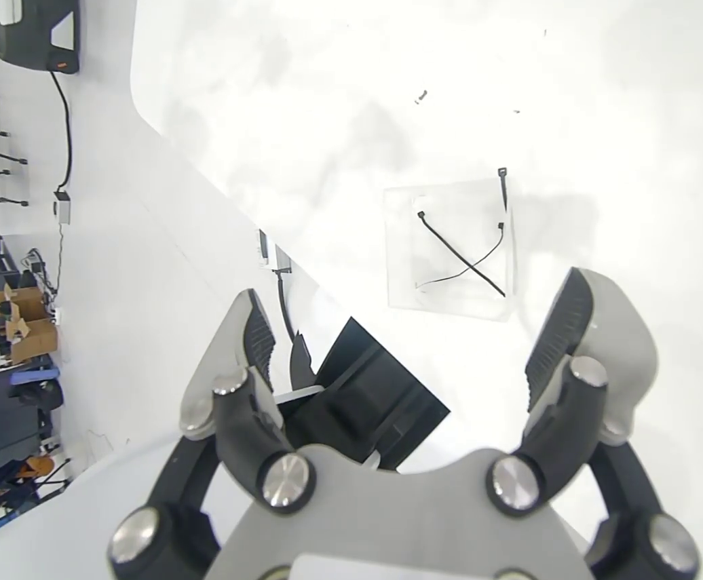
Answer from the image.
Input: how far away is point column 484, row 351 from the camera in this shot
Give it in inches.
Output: 9.4 inches
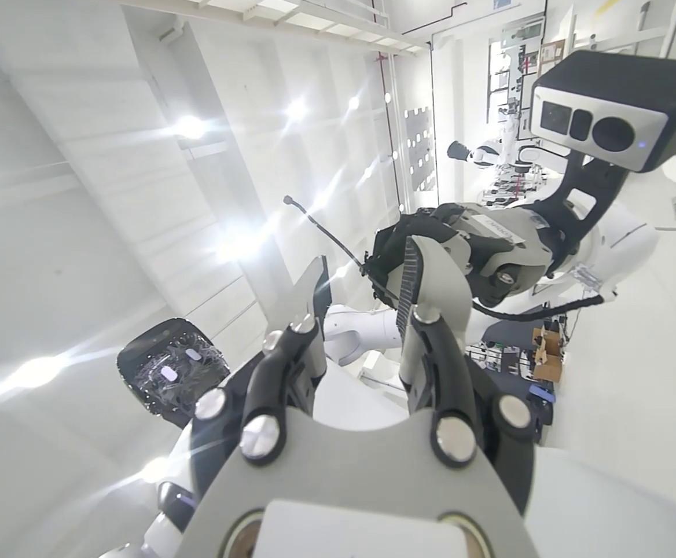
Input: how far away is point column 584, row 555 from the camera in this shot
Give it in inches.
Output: 9.1 inches
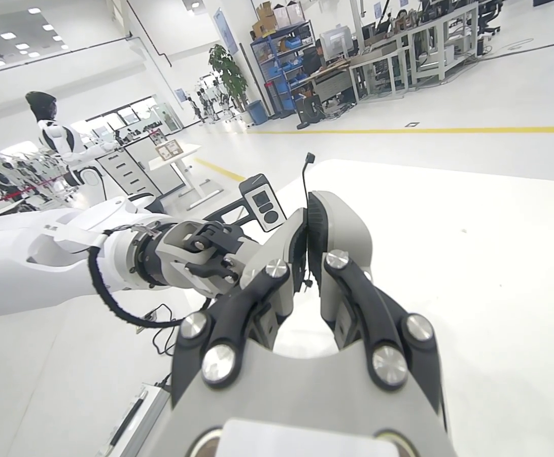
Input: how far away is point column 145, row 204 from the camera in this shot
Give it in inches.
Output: 107.1 inches
